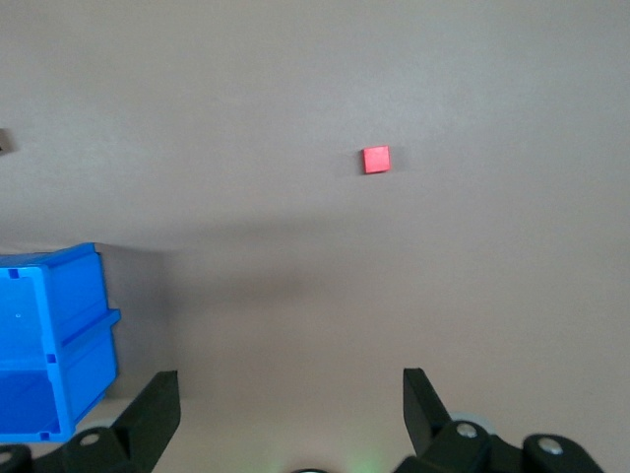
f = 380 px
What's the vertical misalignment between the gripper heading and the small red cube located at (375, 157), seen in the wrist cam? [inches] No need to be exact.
up by 5

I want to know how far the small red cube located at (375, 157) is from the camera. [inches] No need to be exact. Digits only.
21

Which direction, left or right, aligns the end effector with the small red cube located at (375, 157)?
right

